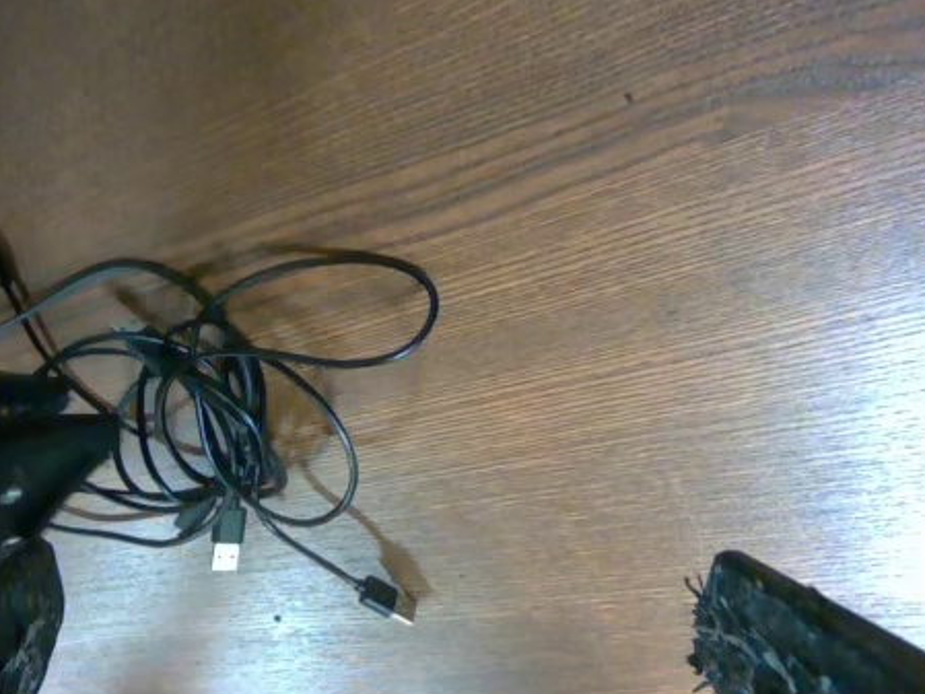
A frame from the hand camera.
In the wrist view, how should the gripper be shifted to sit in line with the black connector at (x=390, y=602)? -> right: 0.0 centimeters, down: 18.2 centimeters
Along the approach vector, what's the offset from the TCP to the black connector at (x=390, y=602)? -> 16.9 centimeters
